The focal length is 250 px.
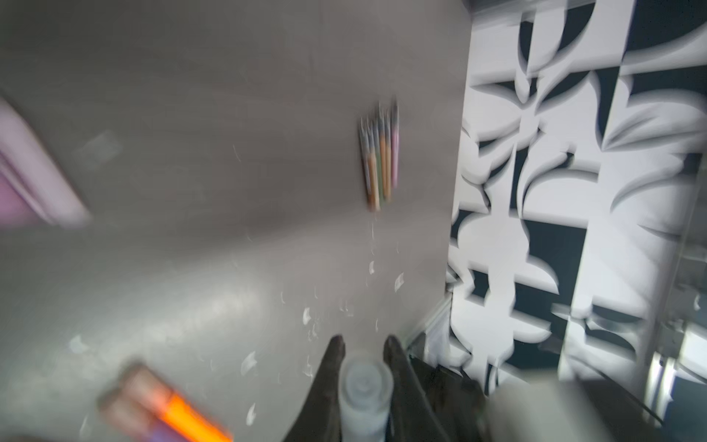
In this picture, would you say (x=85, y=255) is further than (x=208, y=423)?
No

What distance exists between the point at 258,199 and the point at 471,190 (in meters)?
0.633

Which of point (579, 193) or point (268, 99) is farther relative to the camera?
point (579, 193)

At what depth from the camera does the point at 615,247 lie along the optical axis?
1.786 ft

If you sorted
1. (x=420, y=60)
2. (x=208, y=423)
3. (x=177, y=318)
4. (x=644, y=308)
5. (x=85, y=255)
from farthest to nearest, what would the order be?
(x=644, y=308) > (x=420, y=60) > (x=208, y=423) > (x=177, y=318) > (x=85, y=255)

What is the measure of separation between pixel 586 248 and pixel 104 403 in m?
0.809

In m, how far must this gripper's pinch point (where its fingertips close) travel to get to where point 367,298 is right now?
0.333

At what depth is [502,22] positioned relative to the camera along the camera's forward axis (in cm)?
61.8

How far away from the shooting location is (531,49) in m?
0.591

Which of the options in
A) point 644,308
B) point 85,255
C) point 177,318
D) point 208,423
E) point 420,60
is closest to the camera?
point 85,255

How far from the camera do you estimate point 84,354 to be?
162 millimetres

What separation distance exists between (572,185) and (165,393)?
0.773 metres

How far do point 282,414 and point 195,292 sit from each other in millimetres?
199

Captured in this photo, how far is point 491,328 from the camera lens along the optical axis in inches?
28.84

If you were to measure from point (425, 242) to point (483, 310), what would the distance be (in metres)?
0.345

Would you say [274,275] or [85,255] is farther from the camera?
[274,275]

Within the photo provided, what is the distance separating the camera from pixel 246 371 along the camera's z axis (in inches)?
10.09

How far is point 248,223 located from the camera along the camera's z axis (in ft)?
0.774

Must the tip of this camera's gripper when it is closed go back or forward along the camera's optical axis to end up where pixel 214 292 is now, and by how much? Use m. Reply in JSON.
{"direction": "forward", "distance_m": 0.126}

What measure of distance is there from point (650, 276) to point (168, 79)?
2.774 feet

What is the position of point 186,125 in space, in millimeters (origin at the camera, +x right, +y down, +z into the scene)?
(-134, -60, 188)

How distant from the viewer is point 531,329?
66.8 centimetres

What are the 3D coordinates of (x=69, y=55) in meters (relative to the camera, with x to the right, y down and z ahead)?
(-0.167, -0.082, 0.140)

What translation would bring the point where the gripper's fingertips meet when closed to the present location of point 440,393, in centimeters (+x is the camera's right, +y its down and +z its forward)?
(5.0, 5.8, 6.3)

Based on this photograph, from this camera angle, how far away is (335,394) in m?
0.063

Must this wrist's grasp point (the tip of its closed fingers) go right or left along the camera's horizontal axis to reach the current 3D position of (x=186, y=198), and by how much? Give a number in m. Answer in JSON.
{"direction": "left", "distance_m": 0.138}

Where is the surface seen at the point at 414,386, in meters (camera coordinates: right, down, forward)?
(0.014, 0.044, 0.067)
